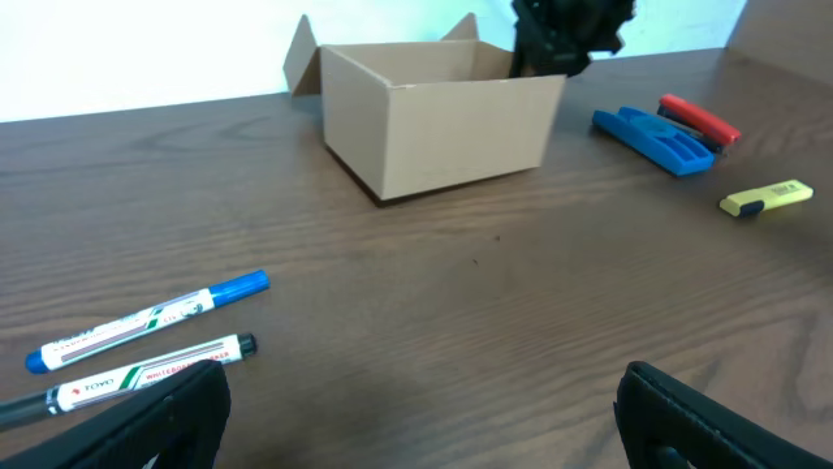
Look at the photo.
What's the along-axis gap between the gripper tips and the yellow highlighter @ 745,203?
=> Only counting the approach direction, the yellow highlighter @ 745,203 is forward of the fingertip plane by 30.8 centimeters.
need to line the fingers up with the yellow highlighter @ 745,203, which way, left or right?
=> Compared with the jaws, the yellow highlighter @ 745,203 is off to the right.
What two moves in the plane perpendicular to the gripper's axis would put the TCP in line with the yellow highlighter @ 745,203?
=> The in-plane displacement from the gripper axis to the yellow highlighter @ 745,203 amounts to 31.5 centimeters to the right and 7.9 centimeters down.
